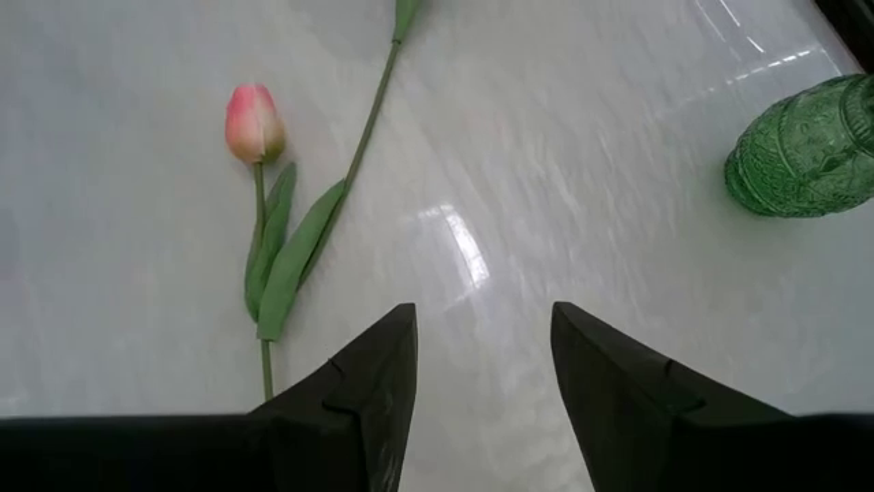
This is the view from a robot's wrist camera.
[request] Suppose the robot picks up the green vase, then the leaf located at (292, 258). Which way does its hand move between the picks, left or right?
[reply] Left
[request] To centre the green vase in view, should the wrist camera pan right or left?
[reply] Right
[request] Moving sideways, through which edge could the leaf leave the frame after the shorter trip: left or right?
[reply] Left
